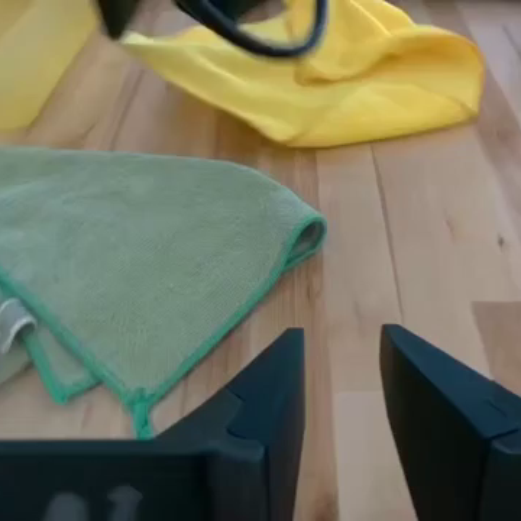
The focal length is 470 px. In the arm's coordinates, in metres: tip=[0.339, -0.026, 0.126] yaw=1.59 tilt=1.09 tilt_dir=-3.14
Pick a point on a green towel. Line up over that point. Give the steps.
Green towel: at (139, 245)
Where the gripper would land: (312, 509)
Gap right in the image ≈ -0.105 m
Gap up in the image ≈ 0.145 m
Image right, in the arm's axes = (cos(yaw), sin(yaw)) = (cos(1.59), sin(1.59)) = (-0.019, 1.000)
Image up, in the arm's axes = (-sin(yaw), cos(yaw)) = (-1.000, -0.019)
Move = gap right * image right + gap up * image up = -0.105 * (-0.019, 1.000) + 0.145 * (-1.000, -0.019) = (-0.143, -0.108) m
New position = tip + move = (0.339, -0.026) + (-0.143, -0.108) = (0.196, -0.134) m
Distance to move = sqrt((-0.143)^2 + (-0.108)^2) = 0.179 m
Lined up before moving (within 0.02 m)? 0.179 >= 0.02, so no
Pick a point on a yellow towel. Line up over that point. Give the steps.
Yellow towel: at (387, 84)
Where the gripper would land: (312, 509)
Gap right in the image ≈ 0.074 m
Gap up in the image ≈ 0.346 m
Image right, in the arm's axes = (cos(yaw), sin(yaw)) = (cos(1.59), sin(1.59)) = (-0.019, 1.000)
Image up, in the arm's axes = (-sin(yaw), cos(yaw)) = (-1.000, -0.019)
Move = gap right * image right + gap up * image up = 0.074 * (-0.019, 1.000) + 0.346 * (-1.000, -0.019) = (-0.347, 0.067) m
New position = tip + move = (0.339, -0.026) + (-0.347, 0.067) = (-0.008, 0.041) m
Distance to move = sqrt((-0.347)^2 + 0.067^2) = 0.353 m
Lined up before moving (within 0.02 m)? 0.353 >= 0.02, so no
